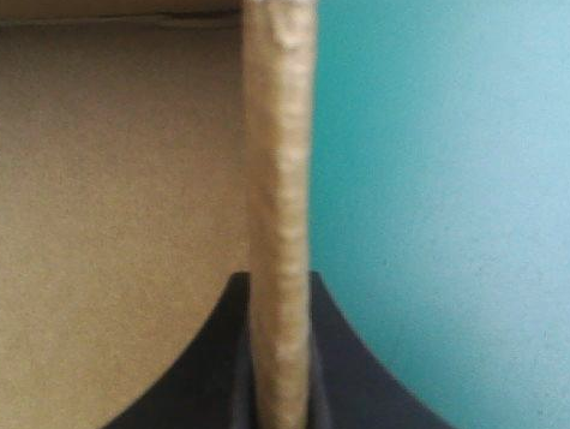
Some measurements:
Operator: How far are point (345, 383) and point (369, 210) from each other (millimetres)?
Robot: About 312 millimeters.
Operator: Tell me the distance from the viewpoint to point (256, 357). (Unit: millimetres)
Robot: Estimated at 88 millimeters.
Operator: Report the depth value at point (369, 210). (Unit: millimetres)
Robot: Somewhere near 390 millimeters.
